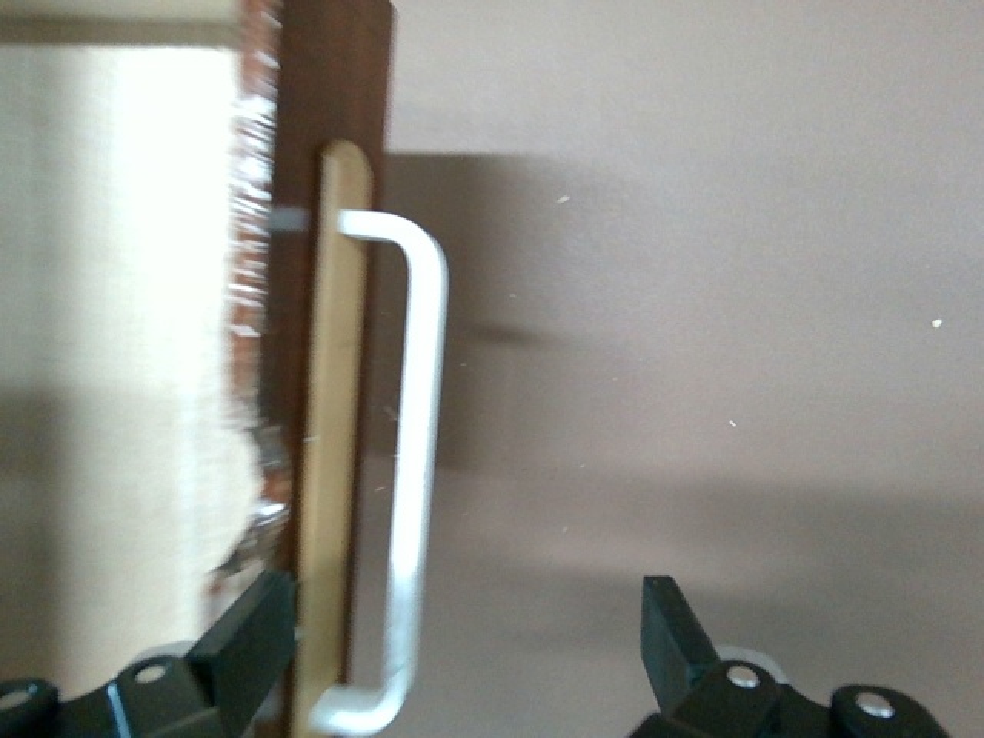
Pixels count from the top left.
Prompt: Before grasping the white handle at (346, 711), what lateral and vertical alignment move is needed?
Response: Roughly 1.4 inches left and 1.6 inches down.

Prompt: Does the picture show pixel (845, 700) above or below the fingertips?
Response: Pixel (845, 700) appears below the fingertips in the picture.

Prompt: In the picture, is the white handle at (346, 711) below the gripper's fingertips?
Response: Yes.

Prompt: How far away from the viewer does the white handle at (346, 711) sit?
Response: The depth is 7.1 inches.

